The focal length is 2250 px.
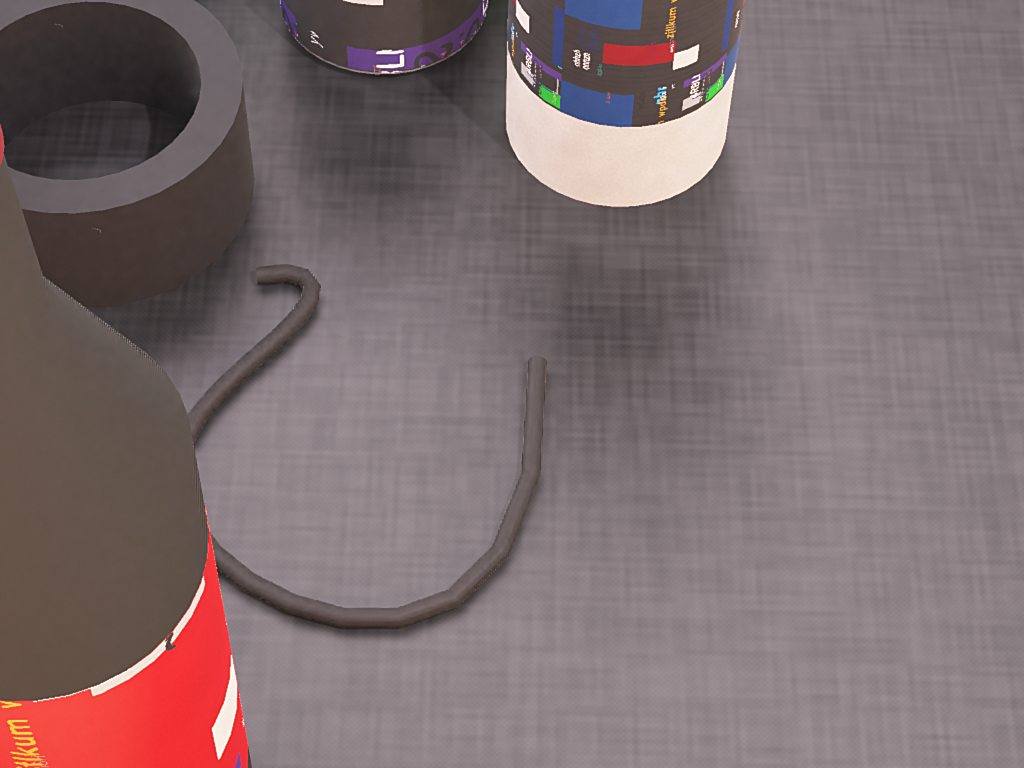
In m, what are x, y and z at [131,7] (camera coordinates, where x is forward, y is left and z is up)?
(0.736, 0.124, 0.123)

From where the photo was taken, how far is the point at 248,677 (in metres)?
0.651

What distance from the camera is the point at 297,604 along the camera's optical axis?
65.9cm

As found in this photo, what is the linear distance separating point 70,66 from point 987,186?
0.312 meters

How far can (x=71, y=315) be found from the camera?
0.439m

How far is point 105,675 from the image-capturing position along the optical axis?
481 millimetres

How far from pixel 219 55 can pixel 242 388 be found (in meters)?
0.109

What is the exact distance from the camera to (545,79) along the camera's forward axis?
2.354ft

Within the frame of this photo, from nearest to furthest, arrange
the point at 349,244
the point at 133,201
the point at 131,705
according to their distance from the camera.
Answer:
the point at 131,705
the point at 133,201
the point at 349,244

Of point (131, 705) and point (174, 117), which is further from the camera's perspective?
point (174, 117)

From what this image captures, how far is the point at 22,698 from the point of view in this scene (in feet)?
1.571

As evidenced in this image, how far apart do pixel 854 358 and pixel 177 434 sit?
0.308 m

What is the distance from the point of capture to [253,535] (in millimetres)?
678

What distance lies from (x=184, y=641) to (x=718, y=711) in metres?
0.202

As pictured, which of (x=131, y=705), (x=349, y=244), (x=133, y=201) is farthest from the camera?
(x=349, y=244)

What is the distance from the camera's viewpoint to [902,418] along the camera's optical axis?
0.707 metres

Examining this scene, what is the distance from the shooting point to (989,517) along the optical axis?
68.6cm

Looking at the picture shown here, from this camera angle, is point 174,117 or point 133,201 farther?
point 174,117

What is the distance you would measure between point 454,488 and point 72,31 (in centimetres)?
20.5

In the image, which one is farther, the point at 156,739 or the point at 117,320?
the point at 117,320

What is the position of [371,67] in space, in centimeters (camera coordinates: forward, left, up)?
(77.8, 4.8, 10.9)

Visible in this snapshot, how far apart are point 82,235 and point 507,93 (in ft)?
0.504

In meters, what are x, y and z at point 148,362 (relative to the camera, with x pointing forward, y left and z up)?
(0.475, 0.077, 0.005)
